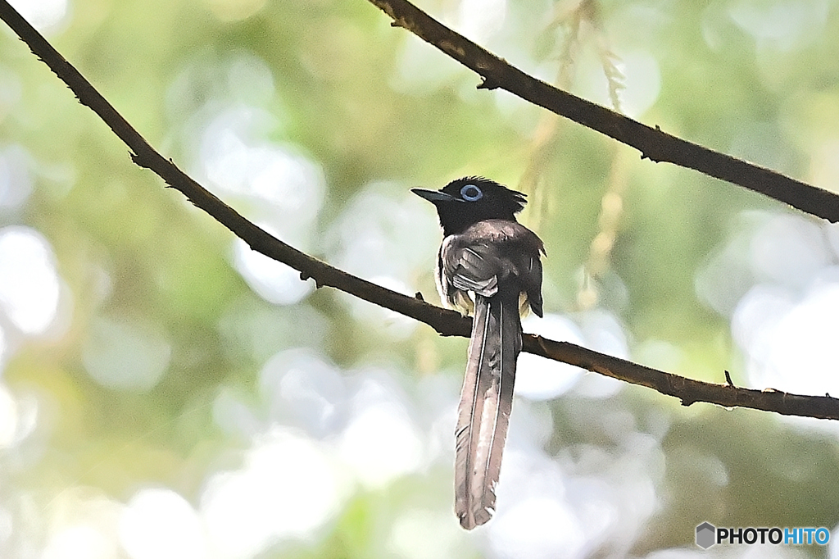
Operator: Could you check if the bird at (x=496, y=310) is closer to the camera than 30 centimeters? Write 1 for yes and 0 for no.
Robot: 0
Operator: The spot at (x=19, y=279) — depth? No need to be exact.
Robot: roughly 86 centimeters
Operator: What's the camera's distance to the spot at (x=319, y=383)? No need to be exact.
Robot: roughly 87 centimeters
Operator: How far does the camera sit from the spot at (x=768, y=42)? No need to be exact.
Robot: roughly 88 centimeters
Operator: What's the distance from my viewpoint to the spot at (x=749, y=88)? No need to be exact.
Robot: roughly 87 centimeters
